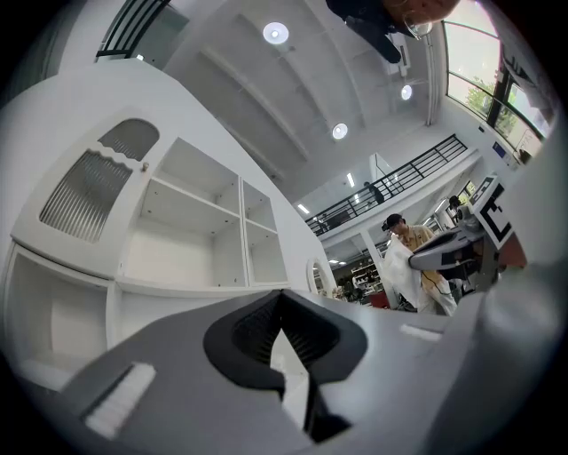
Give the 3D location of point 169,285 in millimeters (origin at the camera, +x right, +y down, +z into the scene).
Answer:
(-279, 149, 257)

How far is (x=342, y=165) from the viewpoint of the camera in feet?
16.774

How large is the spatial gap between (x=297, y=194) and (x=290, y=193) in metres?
0.353

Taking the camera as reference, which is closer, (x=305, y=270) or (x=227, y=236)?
(x=227, y=236)

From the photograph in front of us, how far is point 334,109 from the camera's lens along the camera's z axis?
3.881m

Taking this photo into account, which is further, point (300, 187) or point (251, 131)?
point (300, 187)

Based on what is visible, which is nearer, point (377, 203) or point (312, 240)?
point (312, 240)

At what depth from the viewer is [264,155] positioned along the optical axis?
5158mm

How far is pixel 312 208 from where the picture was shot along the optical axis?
19.647ft

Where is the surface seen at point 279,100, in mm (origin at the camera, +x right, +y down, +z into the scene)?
(-96, -4246, 3575)

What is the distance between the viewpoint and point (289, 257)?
1.331 meters

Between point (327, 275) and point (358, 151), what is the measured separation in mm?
5428

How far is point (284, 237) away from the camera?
4.731 ft

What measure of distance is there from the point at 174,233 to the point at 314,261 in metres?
1.539

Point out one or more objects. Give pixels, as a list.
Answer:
- hanging wad [399, 271]

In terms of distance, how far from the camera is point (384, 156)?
14.178ft

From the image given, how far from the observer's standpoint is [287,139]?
4763 millimetres

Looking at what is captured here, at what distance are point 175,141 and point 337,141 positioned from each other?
6.242m
